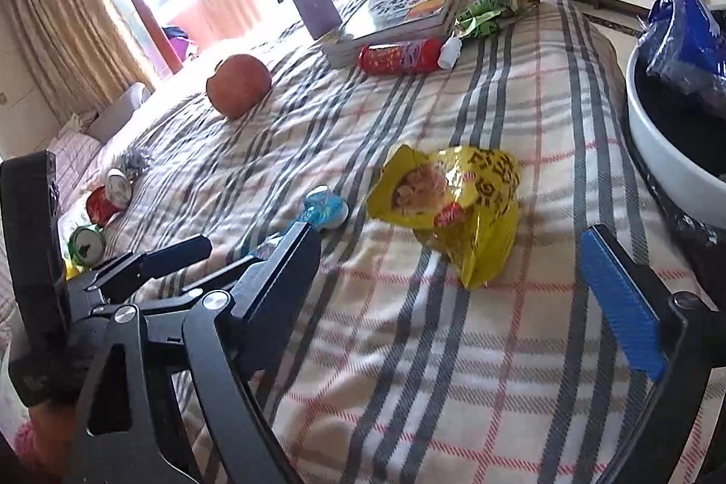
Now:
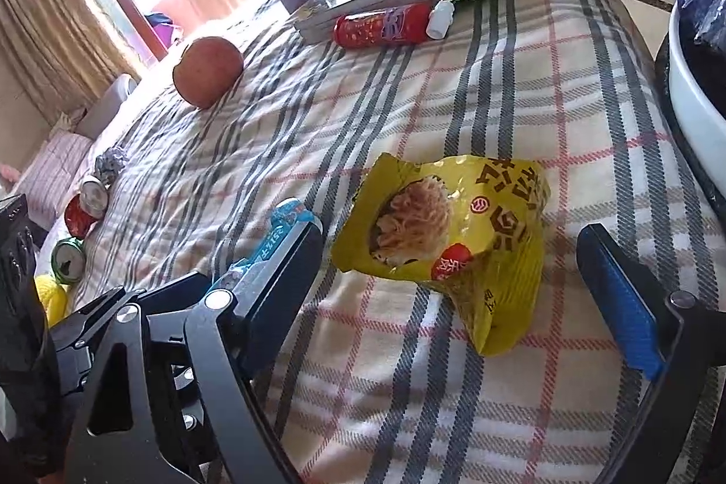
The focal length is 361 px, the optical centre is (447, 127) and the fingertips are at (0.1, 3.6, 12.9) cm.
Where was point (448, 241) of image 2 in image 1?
[446, 200]
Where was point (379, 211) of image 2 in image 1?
[398, 184]
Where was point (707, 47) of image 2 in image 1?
[658, 77]
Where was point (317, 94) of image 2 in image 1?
[343, 110]
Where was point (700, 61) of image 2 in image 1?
[651, 88]
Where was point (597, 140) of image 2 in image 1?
[564, 145]
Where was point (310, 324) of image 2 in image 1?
[333, 280]
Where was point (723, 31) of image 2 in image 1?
[668, 64]
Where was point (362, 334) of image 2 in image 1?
[375, 286]
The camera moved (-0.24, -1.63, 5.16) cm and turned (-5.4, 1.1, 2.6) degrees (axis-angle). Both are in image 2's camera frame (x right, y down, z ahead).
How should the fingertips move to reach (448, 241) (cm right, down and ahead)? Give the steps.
Same point in image 1: (446, 200)
Lens distortion: small
Corrected for the turn = (446, 200) rotated by (5.4, -1.1, -2.6) degrees = (442, 165)
Disparity in y = 165 - 241 = -76 px
Pixels from centre = 165 - 127 = 38 px
Depth = (focal length * move down - pixels from centre * move ahead) / disparity = (361 * (-1.63) - 38 * 5.16) / (-76) = (-588.43 - 196.08) / (-76) = -784.51 / (-76) = 10.3 cm
Right of the camera ~ 0.0 cm
Down from the camera ~ 3.4 cm
From the fingertips = (right, down, depth) - fingertips = (0.0, 3.4, 10.3) - (0.1, 3.6, 12.9) = (-0.1, -0.2, -2.6) cm
If I closed now, would that point be between the fingertips? yes
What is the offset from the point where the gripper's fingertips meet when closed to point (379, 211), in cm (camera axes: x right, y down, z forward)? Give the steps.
Same point in image 1: (398, 184)
Lens distortion: small
Corrected for the turn = (398, 184) rotated by (5.4, -1.1, -2.6) degrees = (393, 152)
Disparity in y = 152 - 211 = -59 px
Pixels from centre = 152 - 127 = 25 px
Depth = (focal length * move down - pixels from centre * move ahead) / disparity = (361 * (-1.63) - 25 * 5.16) / (-59) = (-588.43 - 129) / (-59) = -717.43 / (-59) = 12.2 cm
Right of the camera ~ -2.4 cm
Down from the camera ~ 3.0 cm
From the fingertips = (right, down, depth) - fingertips = (-2.4, 3.0, 12.2) - (0.1, 3.6, 12.9) = (-2.5, -0.6, -0.7) cm
If I closed now, would that point be between the fingertips? maybe
